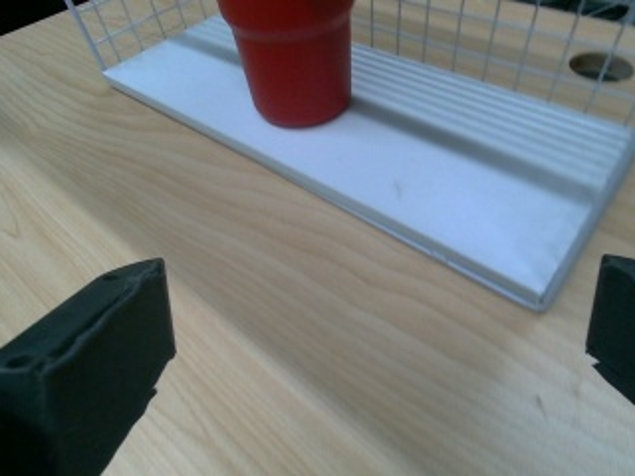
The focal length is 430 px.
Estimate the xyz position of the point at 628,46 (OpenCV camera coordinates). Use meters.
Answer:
(0.269, -0.166, 0.355)

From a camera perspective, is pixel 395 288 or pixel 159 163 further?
pixel 159 163

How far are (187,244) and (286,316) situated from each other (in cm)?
8.3

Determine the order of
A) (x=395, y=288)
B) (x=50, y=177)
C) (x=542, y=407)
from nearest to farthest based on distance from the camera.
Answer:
(x=542, y=407) < (x=395, y=288) < (x=50, y=177)

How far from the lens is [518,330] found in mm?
203

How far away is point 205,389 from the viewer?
204mm

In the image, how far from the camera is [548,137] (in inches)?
10.42

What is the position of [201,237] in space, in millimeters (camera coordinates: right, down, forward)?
(-70, -1, 268)

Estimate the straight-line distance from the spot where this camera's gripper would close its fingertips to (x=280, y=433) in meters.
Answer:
0.11

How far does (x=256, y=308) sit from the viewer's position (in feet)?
0.76

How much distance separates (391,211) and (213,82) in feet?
0.68

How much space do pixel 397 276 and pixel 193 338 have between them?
11.1 centimetres

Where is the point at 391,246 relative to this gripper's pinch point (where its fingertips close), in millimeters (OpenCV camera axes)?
(27, -1, 133)

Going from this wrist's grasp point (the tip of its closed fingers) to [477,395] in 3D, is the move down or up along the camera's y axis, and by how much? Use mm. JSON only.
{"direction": "down", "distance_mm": 63}

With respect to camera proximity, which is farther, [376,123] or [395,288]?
[376,123]

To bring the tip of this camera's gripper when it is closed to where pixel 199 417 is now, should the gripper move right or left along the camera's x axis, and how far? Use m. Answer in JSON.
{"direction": "left", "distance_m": 0.068}

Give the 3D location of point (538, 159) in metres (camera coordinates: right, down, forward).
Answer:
(0.134, -0.047, 0.253)

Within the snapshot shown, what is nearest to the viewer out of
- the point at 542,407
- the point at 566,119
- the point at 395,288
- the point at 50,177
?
the point at 542,407

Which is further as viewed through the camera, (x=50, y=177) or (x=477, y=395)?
(x=50, y=177)

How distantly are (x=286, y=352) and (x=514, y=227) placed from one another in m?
0.14

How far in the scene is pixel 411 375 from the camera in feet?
0.64

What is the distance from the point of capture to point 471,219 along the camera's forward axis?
23.1 cm

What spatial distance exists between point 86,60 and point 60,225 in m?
0.23

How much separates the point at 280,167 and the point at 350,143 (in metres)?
0.05

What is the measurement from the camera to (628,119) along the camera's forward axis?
29.6 cm

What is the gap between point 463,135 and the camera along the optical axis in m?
0.28

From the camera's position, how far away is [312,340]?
214 millimetres
